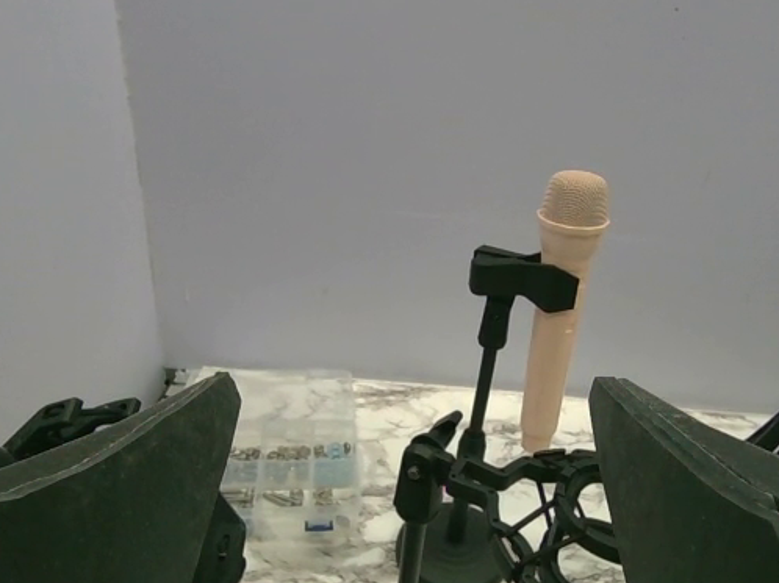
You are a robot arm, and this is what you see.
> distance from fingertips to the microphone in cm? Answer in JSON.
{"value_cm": 29.2}
